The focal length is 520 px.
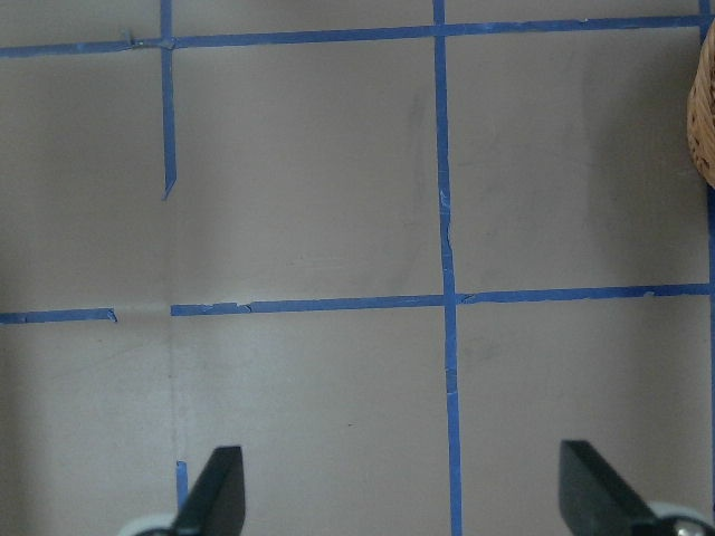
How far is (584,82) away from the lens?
458 millimetres

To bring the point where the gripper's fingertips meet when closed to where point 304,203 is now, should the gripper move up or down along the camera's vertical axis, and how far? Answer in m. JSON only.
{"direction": "up", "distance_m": 0.115}

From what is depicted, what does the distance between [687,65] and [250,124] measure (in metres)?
0.391

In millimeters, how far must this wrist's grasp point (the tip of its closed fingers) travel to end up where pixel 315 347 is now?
310

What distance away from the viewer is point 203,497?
11.7 cm

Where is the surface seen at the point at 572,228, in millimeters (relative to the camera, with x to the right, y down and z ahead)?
(189, -35, 461)

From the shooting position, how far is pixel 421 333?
46.5cm

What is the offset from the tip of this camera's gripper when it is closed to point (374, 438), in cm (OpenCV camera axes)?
(0.2, 9.5, 30.7)

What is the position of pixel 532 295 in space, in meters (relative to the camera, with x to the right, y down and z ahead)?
(0.154, 0.024, 0.463)

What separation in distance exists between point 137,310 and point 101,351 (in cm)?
5.0

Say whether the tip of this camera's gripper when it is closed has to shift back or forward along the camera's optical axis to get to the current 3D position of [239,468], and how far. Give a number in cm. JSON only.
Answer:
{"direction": "back", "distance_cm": 1.9}

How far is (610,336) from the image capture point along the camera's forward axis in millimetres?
463

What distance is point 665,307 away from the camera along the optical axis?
462 mm

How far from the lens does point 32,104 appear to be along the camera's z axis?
18.23 inches

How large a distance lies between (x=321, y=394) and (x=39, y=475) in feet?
0.880

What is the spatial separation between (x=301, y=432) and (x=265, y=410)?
38mm

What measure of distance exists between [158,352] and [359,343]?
0.594 feet

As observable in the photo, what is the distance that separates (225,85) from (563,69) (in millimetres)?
300

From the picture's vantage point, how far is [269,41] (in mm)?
460

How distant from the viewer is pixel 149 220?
1.524 feet

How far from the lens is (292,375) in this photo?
0.467m

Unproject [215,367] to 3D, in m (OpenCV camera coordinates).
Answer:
(-0.130, 0.090, 0.467)
